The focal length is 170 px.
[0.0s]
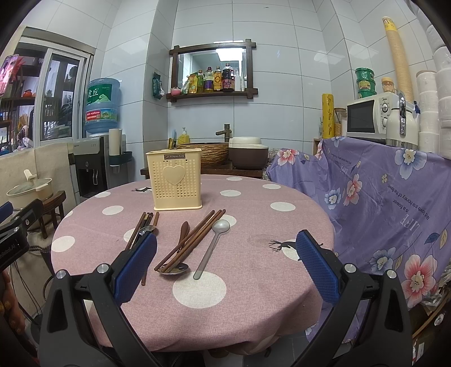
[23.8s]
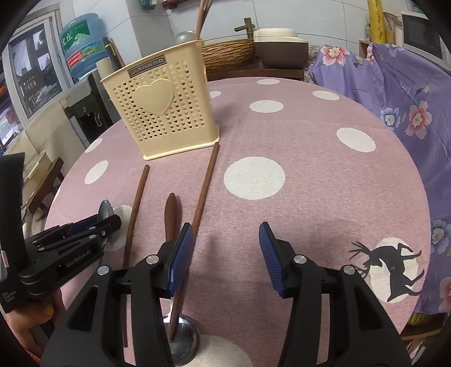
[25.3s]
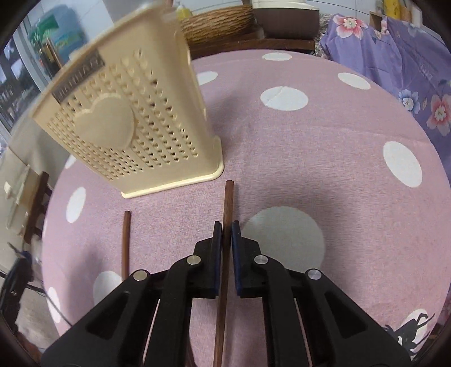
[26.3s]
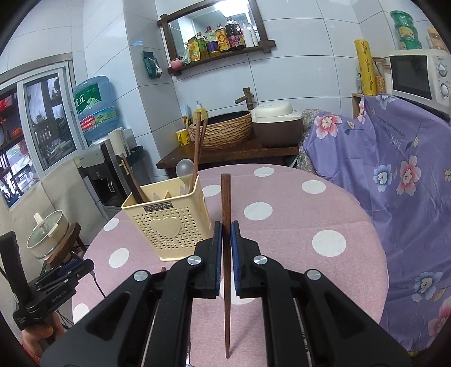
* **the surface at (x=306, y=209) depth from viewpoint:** 384 mm
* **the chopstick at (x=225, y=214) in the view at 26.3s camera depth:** 118 mm
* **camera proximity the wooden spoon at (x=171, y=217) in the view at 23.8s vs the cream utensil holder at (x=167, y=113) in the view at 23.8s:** The wooden spoon
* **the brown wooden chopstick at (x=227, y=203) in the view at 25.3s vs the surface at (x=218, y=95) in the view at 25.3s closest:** The brown wooden chopstick at (x=227, y=203) in the view at 25.3s
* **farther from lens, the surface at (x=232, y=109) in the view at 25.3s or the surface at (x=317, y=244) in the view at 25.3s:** The surface at (x=232, y=109) in the view at 25.3s
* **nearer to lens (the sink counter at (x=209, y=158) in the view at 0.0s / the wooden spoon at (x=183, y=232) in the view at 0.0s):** The wooden spoon
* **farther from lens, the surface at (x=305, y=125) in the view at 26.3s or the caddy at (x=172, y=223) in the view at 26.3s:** The surface at (x=305, y=125) in the view at 26.3s
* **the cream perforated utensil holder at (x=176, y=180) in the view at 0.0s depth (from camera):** 437 mm
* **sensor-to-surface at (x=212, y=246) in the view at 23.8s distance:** 153 mm
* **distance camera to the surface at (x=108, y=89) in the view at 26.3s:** 790 mm
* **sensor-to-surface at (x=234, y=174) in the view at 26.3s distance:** 627 mm
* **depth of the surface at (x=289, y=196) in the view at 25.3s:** 148 mm
